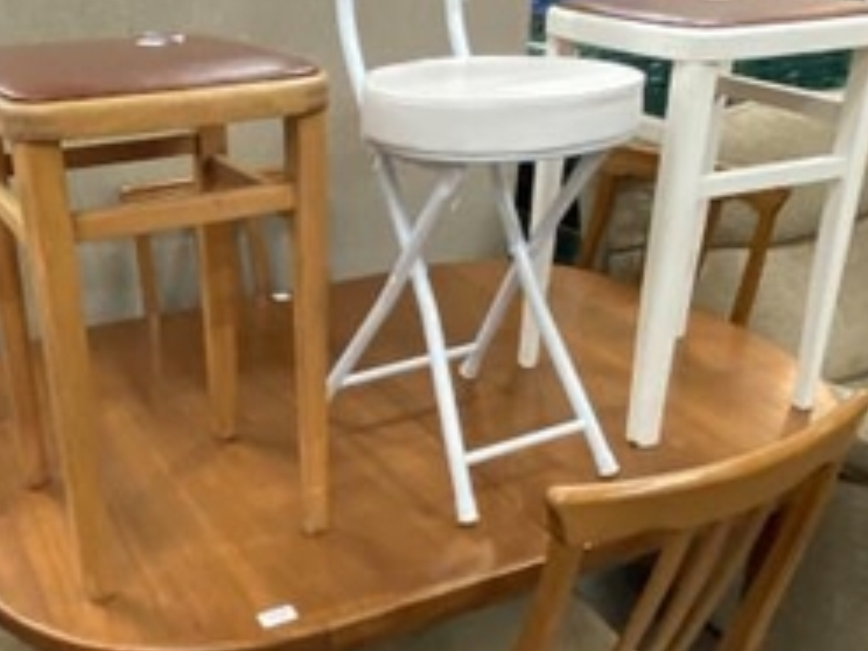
**Distance of the dining table top at (250, 526) from the lens?**
1.31 m

